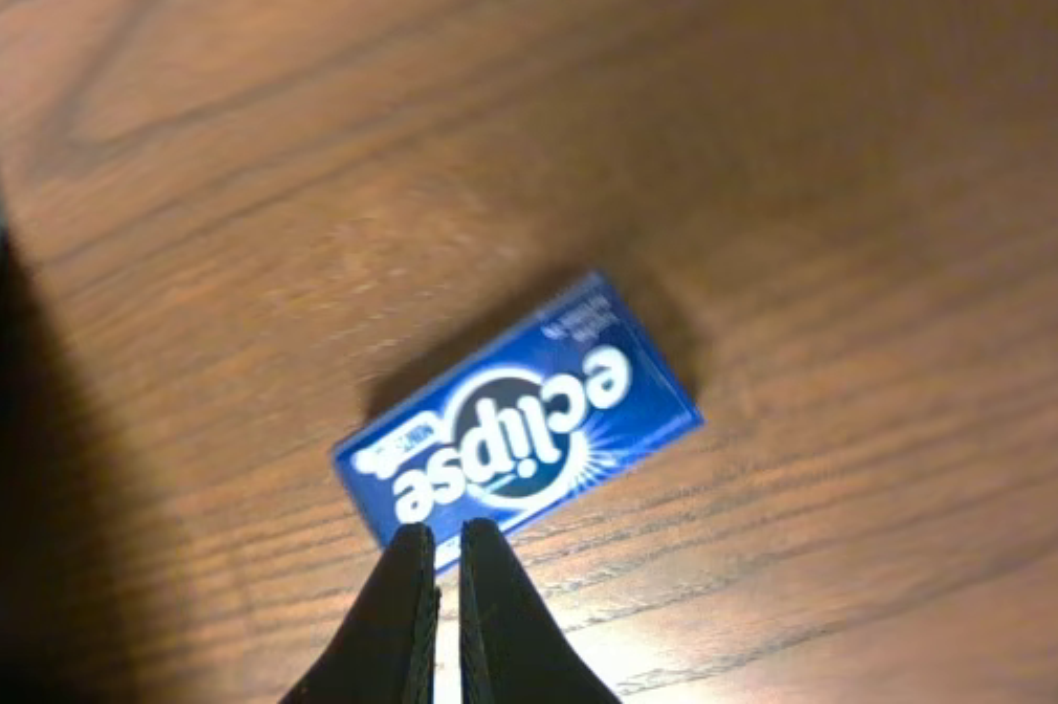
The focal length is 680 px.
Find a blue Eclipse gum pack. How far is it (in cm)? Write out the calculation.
Pixel: (562, 403)
Edge pixels: (374, 529), (651, 345)
Apparent size = √((651 - 374)² + (529 - 345)²) = 333 px
Actual size ≈ 7.5 cm
Distance = focal length × actual size / apparent size = 680 × 7.5 / 333 = 15.3 cm
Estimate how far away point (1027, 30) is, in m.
0.136
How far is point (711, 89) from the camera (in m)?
0.154
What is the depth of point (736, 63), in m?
0.153
